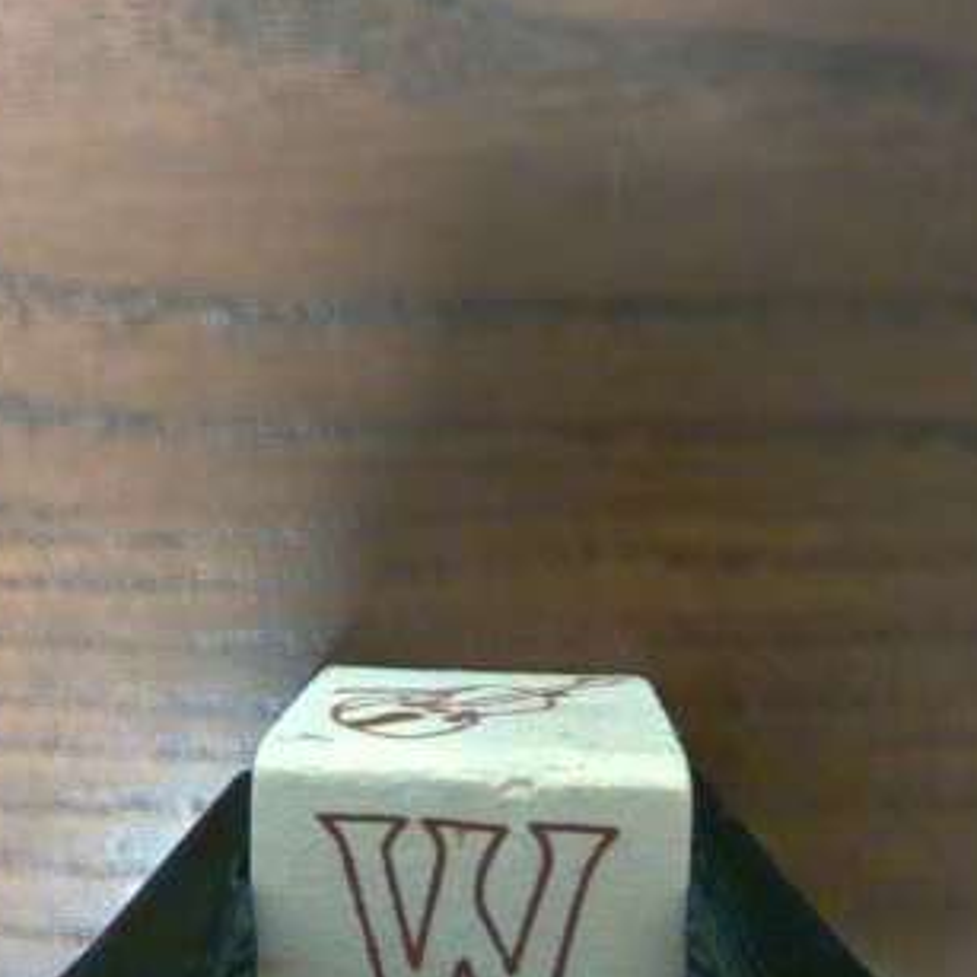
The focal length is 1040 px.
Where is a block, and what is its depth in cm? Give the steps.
Pixel: (472, 797)
Endpoints: (253, 865), (688, 865)
Apparent span = 688 - 253 = 435 px
Actual span ≈ 3.3 cm
Distance from the camera = focal length · actual span / apparent span = 1040 · 3.3 / 435 = 7.9 cm
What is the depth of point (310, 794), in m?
0.079
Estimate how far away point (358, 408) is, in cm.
10.4
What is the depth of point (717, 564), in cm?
9.9
